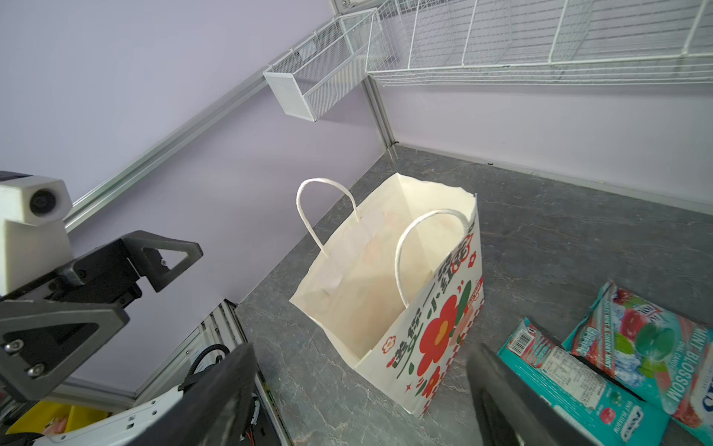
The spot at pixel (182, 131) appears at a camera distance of 52.7cm.
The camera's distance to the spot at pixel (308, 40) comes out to 62.8cm.
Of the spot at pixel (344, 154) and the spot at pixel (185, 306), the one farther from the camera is the spot at pixel (344, 154).
